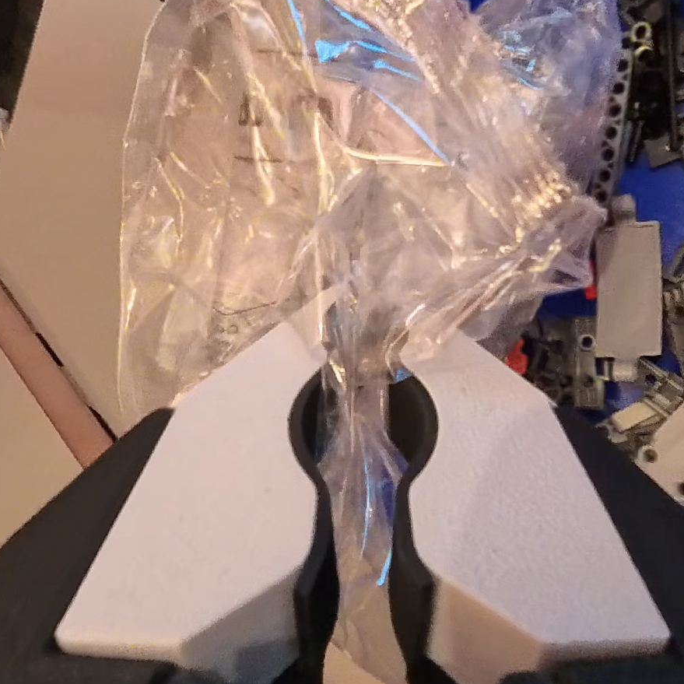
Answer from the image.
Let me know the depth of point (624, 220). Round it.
24 cm

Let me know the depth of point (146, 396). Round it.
17 cm

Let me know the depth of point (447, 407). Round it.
9 cm

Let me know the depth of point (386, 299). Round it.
11 cm

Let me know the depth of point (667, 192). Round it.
23 cm

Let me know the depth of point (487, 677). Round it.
7 cm

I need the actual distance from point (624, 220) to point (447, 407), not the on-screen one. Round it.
18 cm

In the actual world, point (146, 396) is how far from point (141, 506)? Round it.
10 cm

